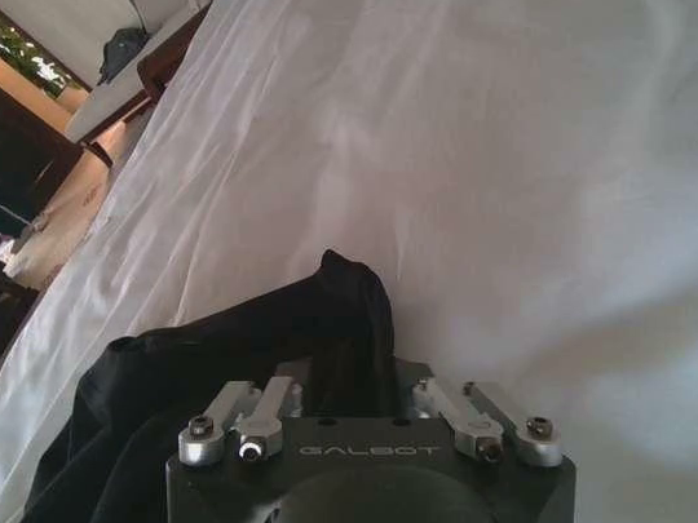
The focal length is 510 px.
(1) I'm wondering how far the point at <697, 122> is from the point at <608, 380>. Report lengths in m.
Solution: 0.11
(2) Looking at this photo, would you say the point at <109, 150> is nearer to the camera than the point at <427, 233>? Return a boolean.
Solution: False
(3) How far into the scene is the point at <697, 122>, counting from the camera, in m?
Solution: 0.20
(4) Please compare the point at <58, 44> and the point at <608, 380> and say which is nearer to the camera.
Solution: point at <608, 380>
(5) From this vantage point, how far off is the point at <34, 251>, in m?
Solution: 3.55
(6) need distance the point at <34, 251> to the point at <70, 211>
Report lengths in m.
Solution: 0.40
(7) What's the spatial distance between the point at <58, 44> and the point at <427, 233>, in m?
Solution: 4.30
